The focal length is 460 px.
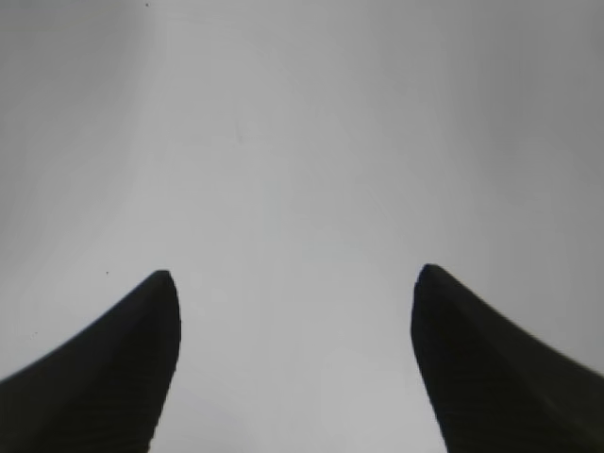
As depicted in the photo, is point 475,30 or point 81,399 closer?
point 81,399

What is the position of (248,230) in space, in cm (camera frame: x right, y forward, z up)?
(-3.3, 27.1, -1.3)

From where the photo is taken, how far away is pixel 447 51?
0.906 feet

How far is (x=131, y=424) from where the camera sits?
0.090 meters

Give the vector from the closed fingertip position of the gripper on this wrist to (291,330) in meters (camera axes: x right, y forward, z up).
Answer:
(-0.007, 0.161, -0.049)

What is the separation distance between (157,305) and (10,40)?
0.699ft

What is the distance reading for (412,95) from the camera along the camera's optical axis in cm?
27.6

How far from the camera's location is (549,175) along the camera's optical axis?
0.972 ft

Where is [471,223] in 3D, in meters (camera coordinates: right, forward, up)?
(0.105, 0.292, -0.009)

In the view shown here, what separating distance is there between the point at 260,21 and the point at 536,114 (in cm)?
17.8

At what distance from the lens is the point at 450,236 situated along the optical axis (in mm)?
291

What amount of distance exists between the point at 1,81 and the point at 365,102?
0.196 m

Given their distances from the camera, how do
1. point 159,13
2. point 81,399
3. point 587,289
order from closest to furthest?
1. point 81,399
2. point 159,13
3. point 587,289

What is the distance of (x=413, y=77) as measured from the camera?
275 millimetres

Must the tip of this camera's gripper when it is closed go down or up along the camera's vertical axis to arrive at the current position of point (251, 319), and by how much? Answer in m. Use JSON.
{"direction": "down", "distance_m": 0.041}

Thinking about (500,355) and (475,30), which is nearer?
(500,355)

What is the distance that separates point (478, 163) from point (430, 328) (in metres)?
0.203

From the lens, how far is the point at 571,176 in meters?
0.299

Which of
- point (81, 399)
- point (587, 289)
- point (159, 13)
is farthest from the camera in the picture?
point (587, 289)

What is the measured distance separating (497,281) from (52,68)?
0.289 meters

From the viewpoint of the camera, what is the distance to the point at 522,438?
6.9 cm

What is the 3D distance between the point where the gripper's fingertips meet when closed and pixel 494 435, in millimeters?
55

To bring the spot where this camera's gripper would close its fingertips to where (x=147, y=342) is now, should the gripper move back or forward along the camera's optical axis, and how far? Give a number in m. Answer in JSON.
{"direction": "back", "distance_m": 0.024}

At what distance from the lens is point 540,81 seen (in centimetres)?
28.8

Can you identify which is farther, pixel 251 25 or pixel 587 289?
pixel 587 289

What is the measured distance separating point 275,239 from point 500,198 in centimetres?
14.4

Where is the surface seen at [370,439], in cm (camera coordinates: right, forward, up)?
(4.2, 29.9, -14.7)
